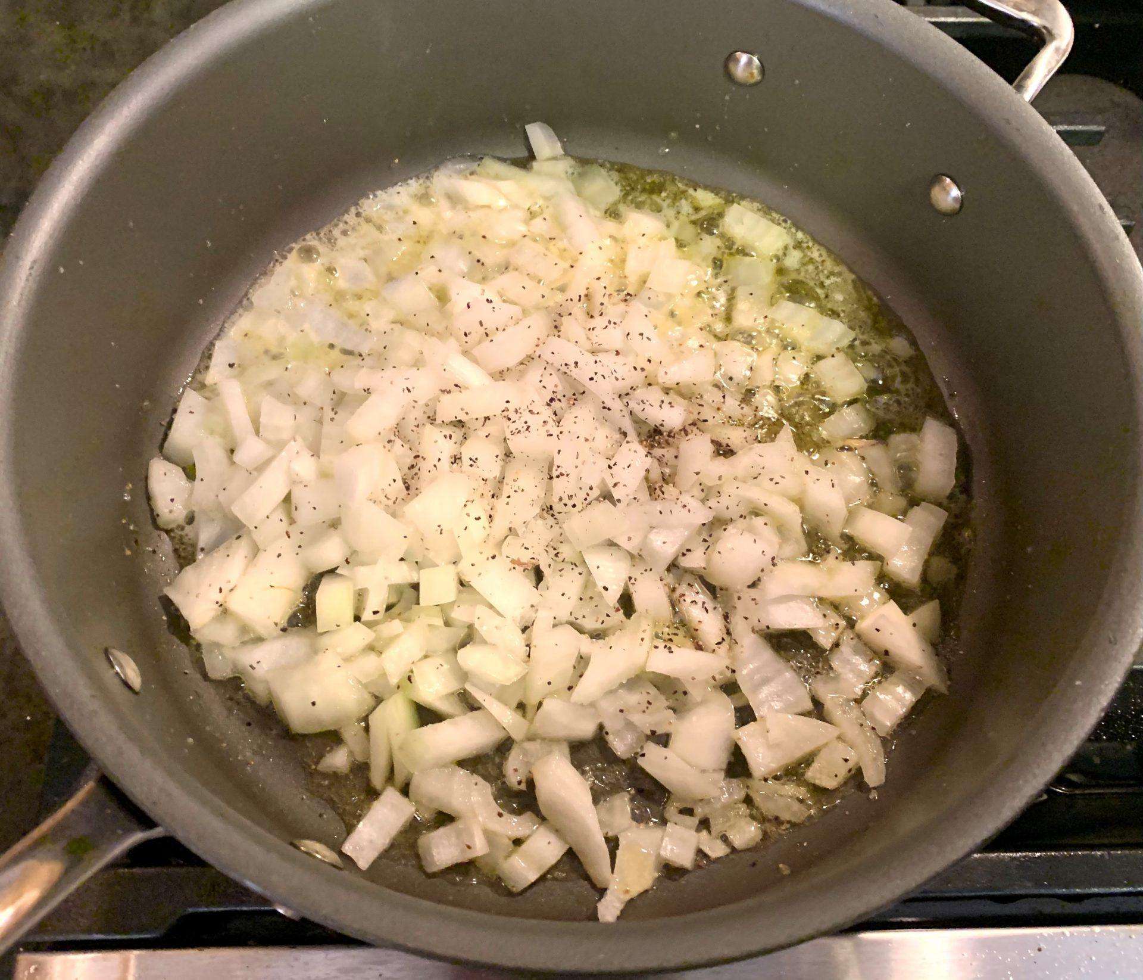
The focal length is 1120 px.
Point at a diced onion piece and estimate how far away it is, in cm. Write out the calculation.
Location: (572, 814)
Endpoints: (544, 756), (607, 885)
Apparent span = sqrt((607 - 544)**2 + (885 - 756)**2) = 144 px
Actual span ~ 3.3 cm
Distance = focal length * actual span / apparent span = 1120 * 3.3 / 144 = 25.7 cm
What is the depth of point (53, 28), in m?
0.34
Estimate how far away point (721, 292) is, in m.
0.33
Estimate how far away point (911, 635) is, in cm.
27.8
